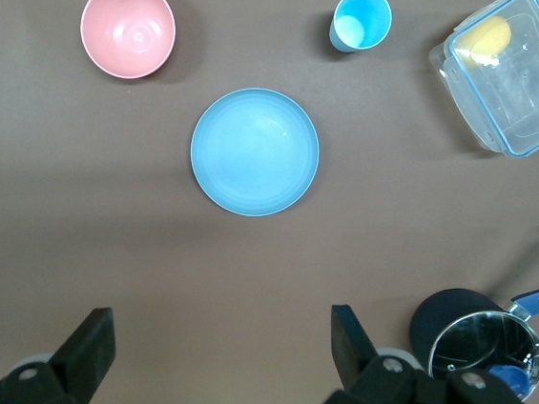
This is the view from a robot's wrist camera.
Which way is the blue plate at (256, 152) from the fingertips, left or right, and how far (centimetres)? Reply in plain English.
Answer: Close to 2.7 cm right.
Measure how far the blue plate sits above or below the gripper's centerline in the wrist view. (in centimetres) Reply in plain English.
Answer: Estimate: 4.8 cm up.
Estimate how far from the lens the blue plate is. (in centimetres) Reply in plain English.
Answer: The depth is 59.4 cm.
